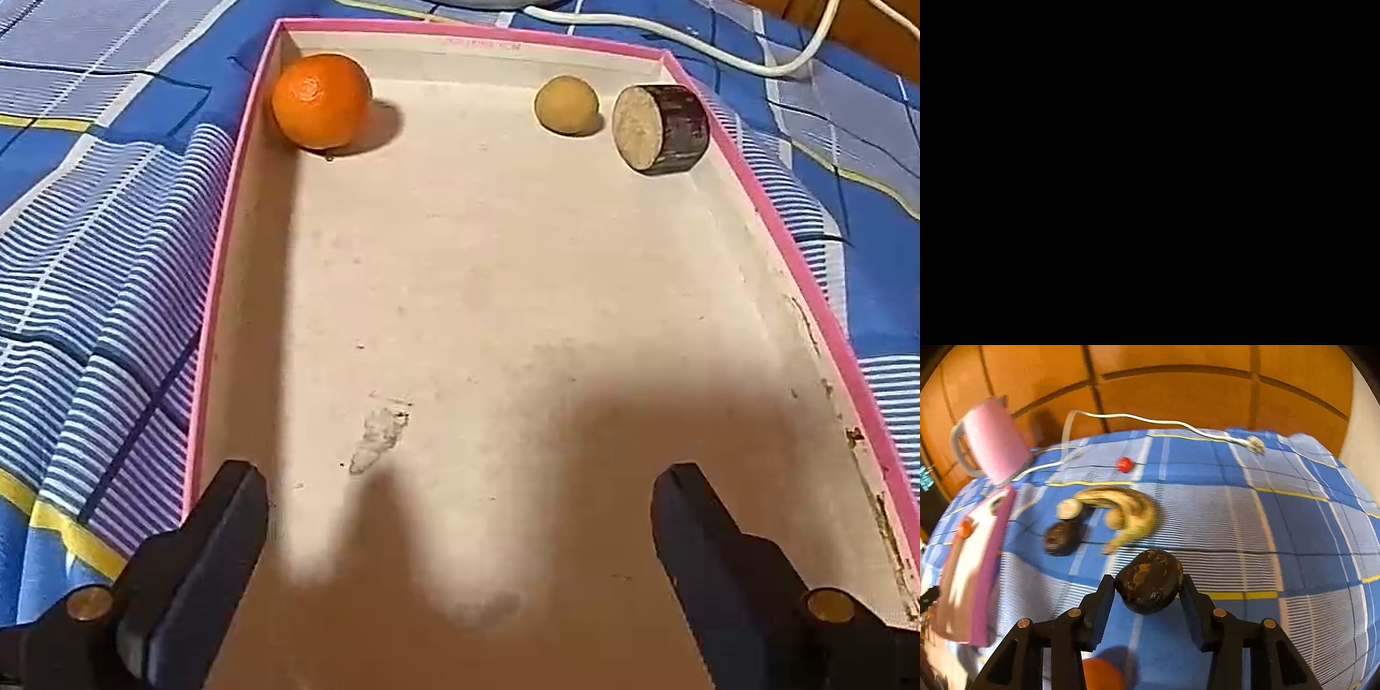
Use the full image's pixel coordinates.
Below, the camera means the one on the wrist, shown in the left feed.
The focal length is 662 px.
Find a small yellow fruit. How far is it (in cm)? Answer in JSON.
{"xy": [566, 106], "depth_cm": 27.1}
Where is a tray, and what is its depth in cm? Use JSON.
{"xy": [776, 239], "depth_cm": 22.2}
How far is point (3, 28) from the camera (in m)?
0.310
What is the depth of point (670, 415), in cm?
19.4
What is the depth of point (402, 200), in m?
0.240
